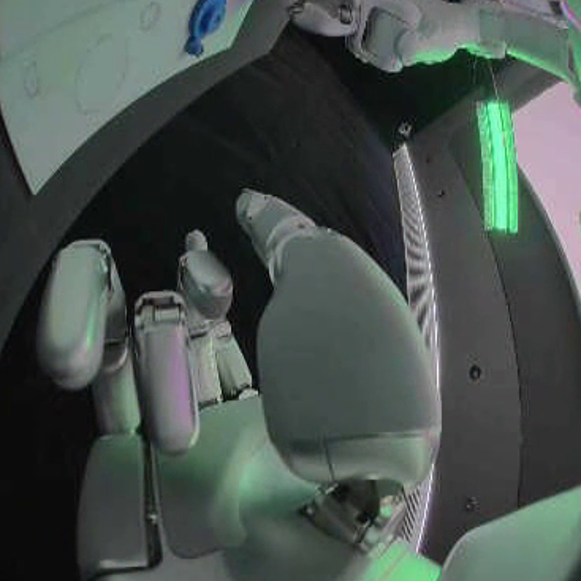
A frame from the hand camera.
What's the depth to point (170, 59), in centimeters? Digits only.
17.0
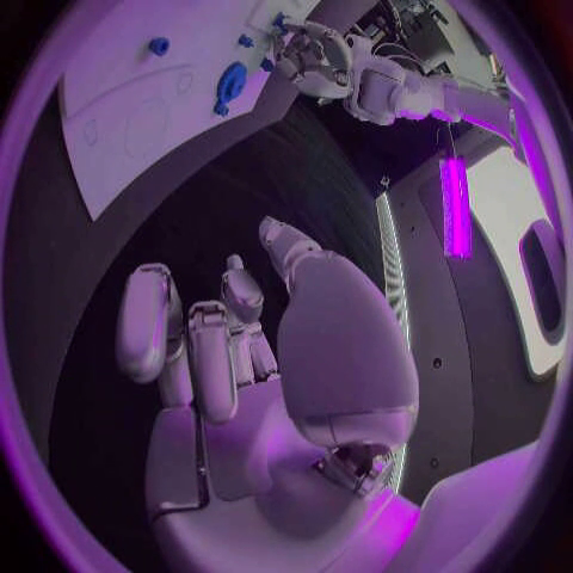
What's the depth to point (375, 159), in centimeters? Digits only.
194.2
